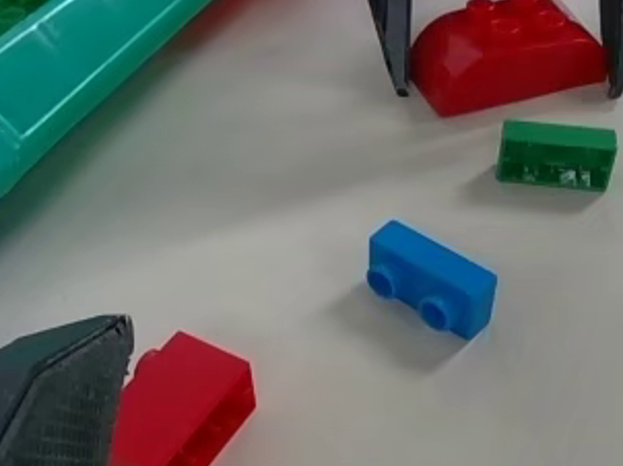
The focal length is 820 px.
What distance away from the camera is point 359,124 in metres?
0.27

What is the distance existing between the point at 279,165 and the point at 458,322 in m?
0.08

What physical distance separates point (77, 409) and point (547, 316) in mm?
143

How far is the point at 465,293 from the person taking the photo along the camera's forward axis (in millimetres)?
192

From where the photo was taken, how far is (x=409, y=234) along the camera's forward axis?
205mm

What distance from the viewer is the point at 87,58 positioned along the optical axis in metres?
0.24

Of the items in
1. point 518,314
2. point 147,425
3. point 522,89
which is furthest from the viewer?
point 522,89

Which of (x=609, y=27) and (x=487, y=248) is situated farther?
(x=609, y=27)

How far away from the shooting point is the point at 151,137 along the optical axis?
26.7 centimetres

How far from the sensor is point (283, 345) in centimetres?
19.8

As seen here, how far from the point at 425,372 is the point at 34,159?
11.6cm

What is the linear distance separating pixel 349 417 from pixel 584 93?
0.498ft

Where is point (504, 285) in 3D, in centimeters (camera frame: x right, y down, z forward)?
(5.0, 1.4, 20.8)

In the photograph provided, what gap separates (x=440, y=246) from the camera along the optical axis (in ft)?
0.66

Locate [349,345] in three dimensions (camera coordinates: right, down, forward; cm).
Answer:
(0.9, 2.7, 19.7)

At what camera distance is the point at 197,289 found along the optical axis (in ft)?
0.70

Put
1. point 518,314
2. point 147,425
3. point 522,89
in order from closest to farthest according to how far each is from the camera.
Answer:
point 147,425 < point 518,314 < point 522,89

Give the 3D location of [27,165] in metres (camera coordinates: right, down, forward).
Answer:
(-0.073, -0.017, 0.215)

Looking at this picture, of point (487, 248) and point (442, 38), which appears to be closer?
point (487, 248)

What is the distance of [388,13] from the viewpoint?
26.9 centimetres

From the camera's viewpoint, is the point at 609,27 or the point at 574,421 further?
the point at 609,27

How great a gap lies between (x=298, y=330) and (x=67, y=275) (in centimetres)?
6.6

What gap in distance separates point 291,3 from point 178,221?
0.13m
